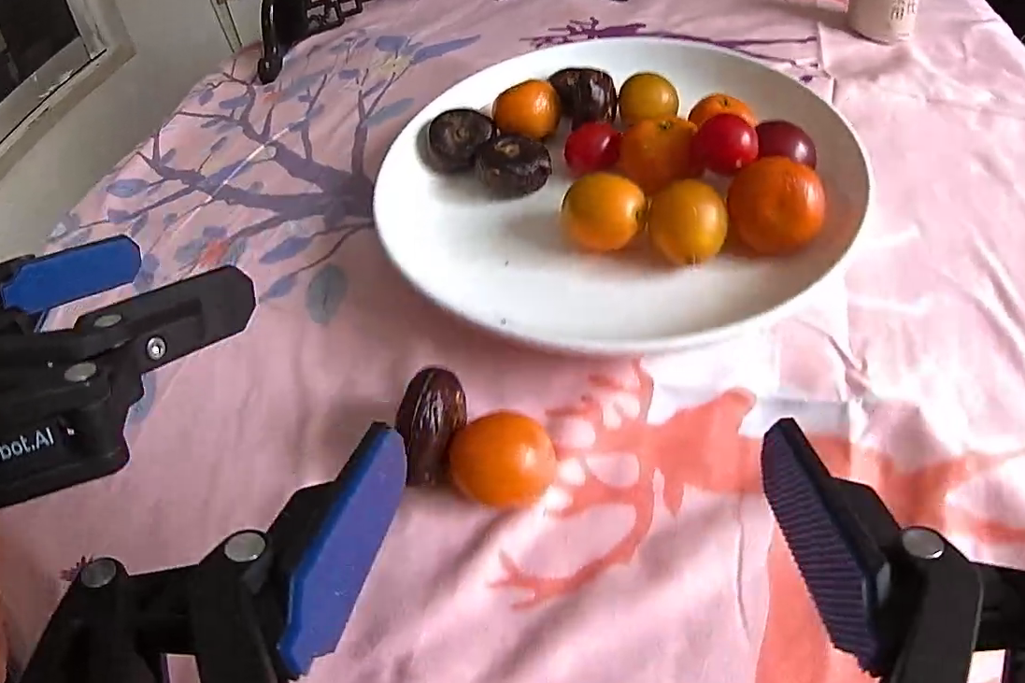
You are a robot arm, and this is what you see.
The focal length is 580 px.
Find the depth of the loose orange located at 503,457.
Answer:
Estimated at 7.4 in.
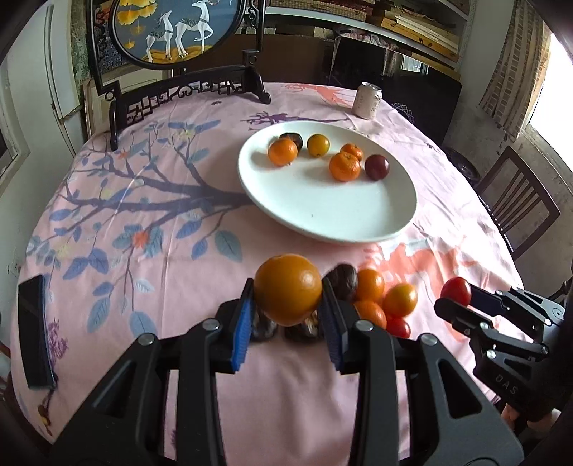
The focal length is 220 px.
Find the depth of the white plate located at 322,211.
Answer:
Estimated at 10.6 in.
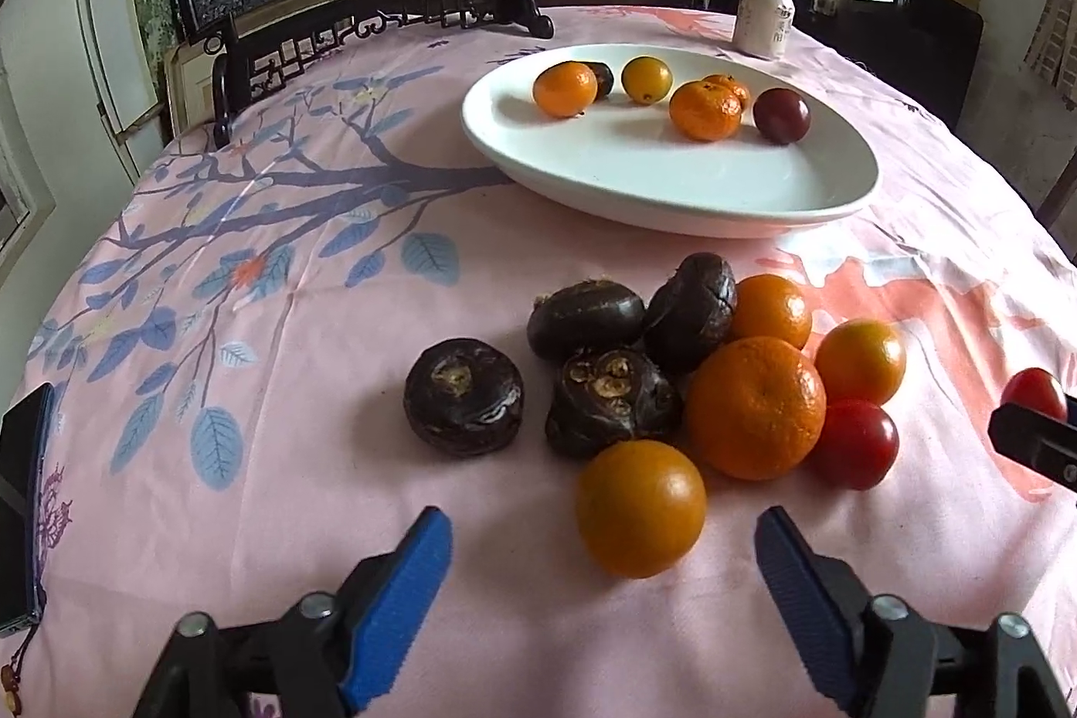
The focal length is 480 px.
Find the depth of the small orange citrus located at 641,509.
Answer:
Estimated at 4.6 in.
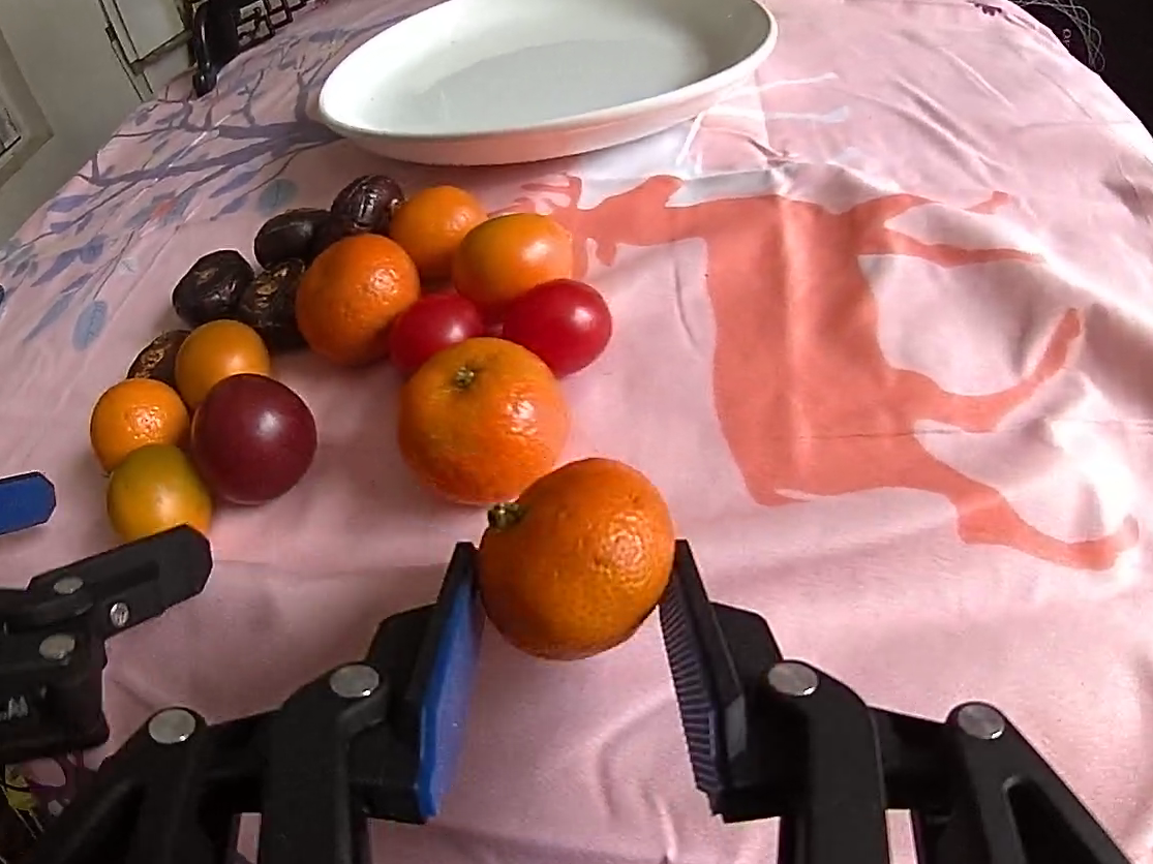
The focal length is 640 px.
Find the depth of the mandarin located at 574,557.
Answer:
Estimated at 3.9 in.
